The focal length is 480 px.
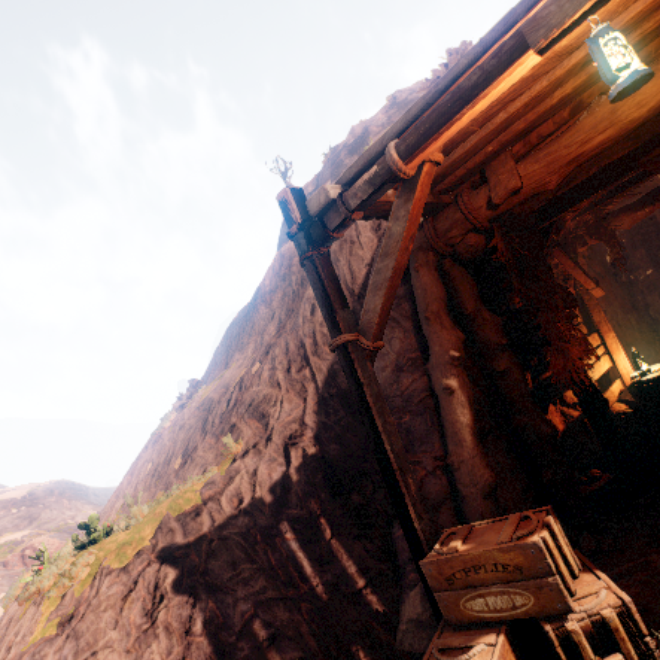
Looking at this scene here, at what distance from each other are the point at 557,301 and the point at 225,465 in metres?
5.69

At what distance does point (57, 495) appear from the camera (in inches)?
2253

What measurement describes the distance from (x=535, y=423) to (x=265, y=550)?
3772mm

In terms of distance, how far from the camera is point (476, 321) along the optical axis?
6446mm

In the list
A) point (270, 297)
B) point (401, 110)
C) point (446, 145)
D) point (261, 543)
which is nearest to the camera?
point (446, 145)

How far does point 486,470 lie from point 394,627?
77.6 inches

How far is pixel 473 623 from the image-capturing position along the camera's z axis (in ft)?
13.2

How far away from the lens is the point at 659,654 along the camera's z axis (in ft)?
11.5

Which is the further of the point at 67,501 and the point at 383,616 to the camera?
the point at 67,501

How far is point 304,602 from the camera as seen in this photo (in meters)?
5.05

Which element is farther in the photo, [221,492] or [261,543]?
[221,492]

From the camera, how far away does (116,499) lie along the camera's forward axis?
12.1 meters

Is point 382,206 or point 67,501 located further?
point 67,501

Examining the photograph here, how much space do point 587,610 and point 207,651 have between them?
351 centimetres

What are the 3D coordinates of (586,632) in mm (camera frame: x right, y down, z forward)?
(1944, 2309, 3539)

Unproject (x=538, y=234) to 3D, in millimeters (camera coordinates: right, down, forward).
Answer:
(3208, -1436, 7761)

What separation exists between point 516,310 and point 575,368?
1241mm

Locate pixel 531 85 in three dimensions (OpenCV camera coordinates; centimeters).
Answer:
(173, -209, 446)

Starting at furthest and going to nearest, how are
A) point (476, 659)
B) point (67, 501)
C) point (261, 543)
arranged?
point (67, 501) > point (261, 543) > point (476, 659)

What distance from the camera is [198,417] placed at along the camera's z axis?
10827 millimetres

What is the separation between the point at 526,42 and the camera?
3.26 meters

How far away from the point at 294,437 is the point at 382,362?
6.27 ft

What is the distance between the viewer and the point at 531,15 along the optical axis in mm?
3476
